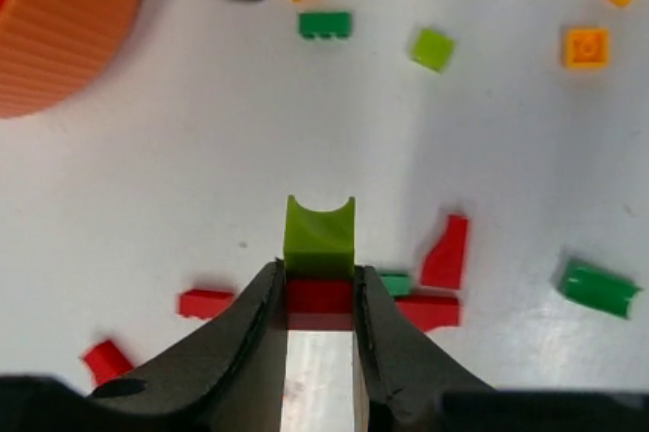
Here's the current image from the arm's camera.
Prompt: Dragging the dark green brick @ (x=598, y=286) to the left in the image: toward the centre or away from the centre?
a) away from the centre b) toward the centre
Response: b) toward the centre

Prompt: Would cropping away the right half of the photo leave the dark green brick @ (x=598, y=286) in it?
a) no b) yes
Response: a) no

